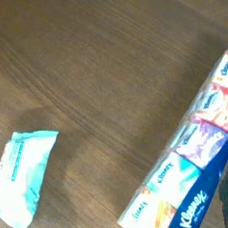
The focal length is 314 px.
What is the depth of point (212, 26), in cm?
50.2
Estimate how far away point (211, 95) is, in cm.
39.5
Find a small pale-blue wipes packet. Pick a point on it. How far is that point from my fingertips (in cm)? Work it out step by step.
Where the fingertips would meet: pixel (66, 181), depth ≈ 9.5 cm
Small pale-blue wipes packet: pixel (23, 179), depth ≈ 38.7 cm
Ahead = object depth - fingertip depth = 38.7 - 9.5 = 29.2 cm
Right of the fingertips ≈ -5.7 cm
Down from the fingertips ≈ 10.1 cm
Total distance = sqrt(ahead^2 + right^2 + down^2) = sqrt(29.2^2 + (-5.7)^2 + 10.1^2) = 31.4 cm
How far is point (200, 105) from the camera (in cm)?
39.8
